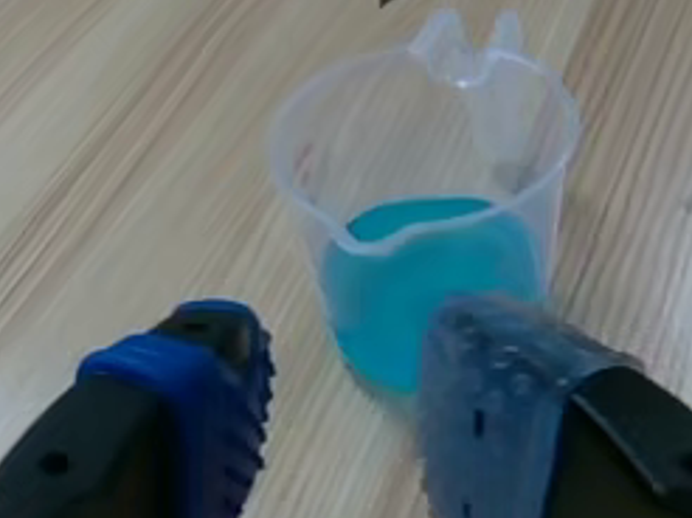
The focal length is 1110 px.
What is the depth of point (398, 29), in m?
0.531
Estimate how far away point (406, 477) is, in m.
0.348
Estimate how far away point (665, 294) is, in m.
0.383
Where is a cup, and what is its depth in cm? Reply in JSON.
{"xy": [420, 153], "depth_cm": 39.0}
